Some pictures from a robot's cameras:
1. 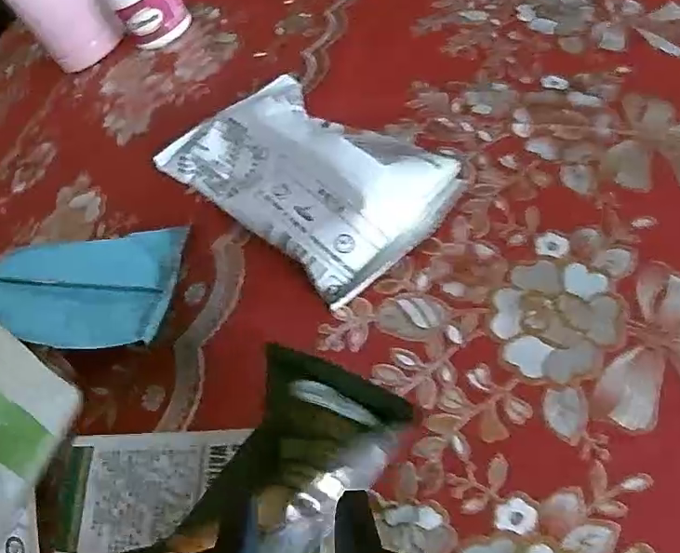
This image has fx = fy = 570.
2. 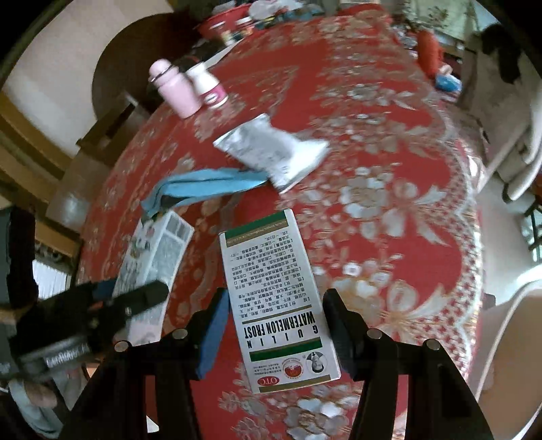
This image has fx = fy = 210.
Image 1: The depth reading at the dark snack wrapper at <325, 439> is 14.4 cm.
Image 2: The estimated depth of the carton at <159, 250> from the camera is 14.6 cm.
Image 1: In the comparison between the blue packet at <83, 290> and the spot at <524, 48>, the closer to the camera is the blue packet at <83, 290>.
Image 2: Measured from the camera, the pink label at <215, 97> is 34.5 cm away.
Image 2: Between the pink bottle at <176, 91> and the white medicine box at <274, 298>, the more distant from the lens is the pink bottle.
